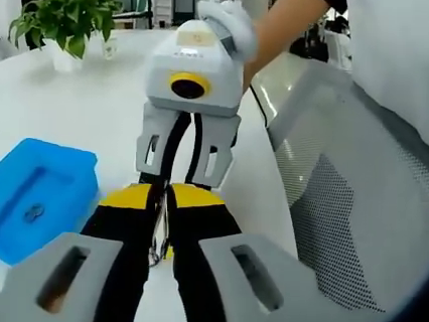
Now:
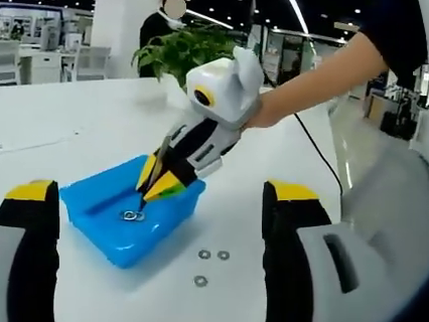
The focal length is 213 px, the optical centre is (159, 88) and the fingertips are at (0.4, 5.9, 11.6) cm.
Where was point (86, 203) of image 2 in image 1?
out of view
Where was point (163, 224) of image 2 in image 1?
[69, 211]
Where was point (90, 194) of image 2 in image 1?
out of view
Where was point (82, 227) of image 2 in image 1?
out of view
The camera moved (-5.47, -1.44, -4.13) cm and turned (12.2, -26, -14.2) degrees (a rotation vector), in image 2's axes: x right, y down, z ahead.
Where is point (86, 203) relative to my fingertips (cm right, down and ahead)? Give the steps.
In image 1: out of view, so can't triangulate
Depth by eye ≈ 24.8 cm
Right of the camera ≈ -10.1 cm
Down from the camera ≈ 15.9 cm
From the fingertips = (right, down, depth) − fingertips = (-10.1, 15.9, 24.8) − (0.4, 5.9, 11.6) = (-10.5, 10.0, 13.2) cm
Would closing now pinch that exact spot? no
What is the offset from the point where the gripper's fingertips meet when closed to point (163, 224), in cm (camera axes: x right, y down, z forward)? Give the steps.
In image 1: (69, 211)
Lens distortion: too large to triangulate
Depth by eye ≈ 20.2 cm
Right of the camera ≈ 0.5 cm
Down from the camera ≈ 15.3 cm
From the fingertips = (right, down, depth) − fingertips = (0.5, 15.3, 20.2) − (0.4, 5.9, 11.6) = (0.1, 9.4, 8.6) cm
Would closing now pinch that exact spot? no
